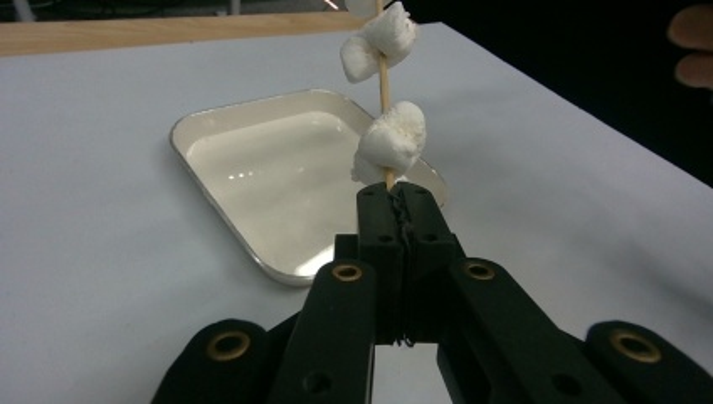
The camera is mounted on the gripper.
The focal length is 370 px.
Of the surface at [480, 120] and the surface at [153, 73], the lower depth value goes to the surface at [153, 73].
Straight-line distance, the surface at [153, 73] to the surface at [147, 366]: 24.1 cm.
The estimated depth of the surface at [496, 270] from the camera is 7.4 cm.
The camera is separated from the surface at [66, 265] by 17.6 cm.
From the look of it, the surface at [320, 91] is 30.7 cm from the camera.
The actual distance between the surface at [480, 120] and the surface at [496, 270] is close to 34.4 cm.
